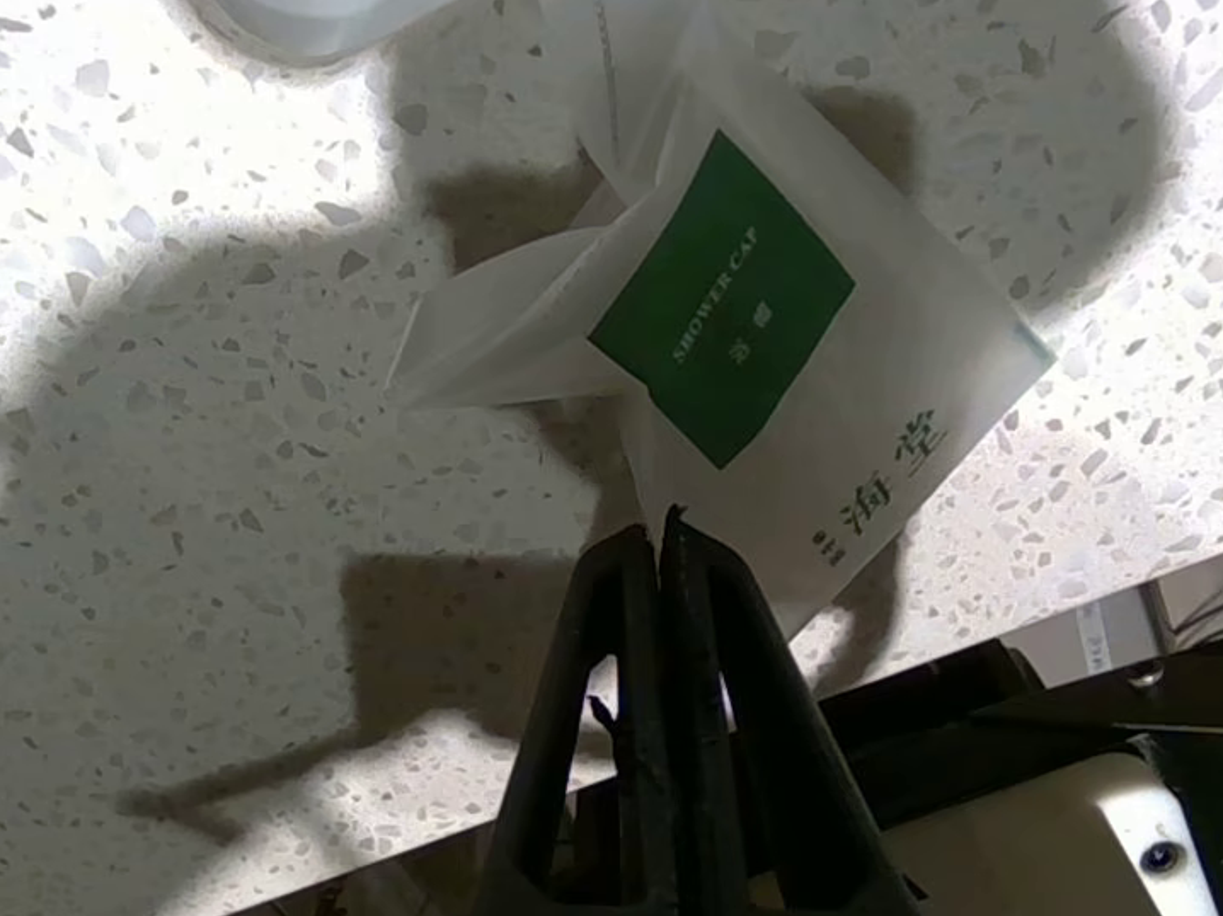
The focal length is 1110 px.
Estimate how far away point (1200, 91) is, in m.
0.145
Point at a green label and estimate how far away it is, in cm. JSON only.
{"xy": [736, 293], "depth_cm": 12.8}
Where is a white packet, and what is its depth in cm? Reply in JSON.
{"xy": [811, 348], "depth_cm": 13.7}
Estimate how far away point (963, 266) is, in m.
0.153
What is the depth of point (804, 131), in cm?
13.2
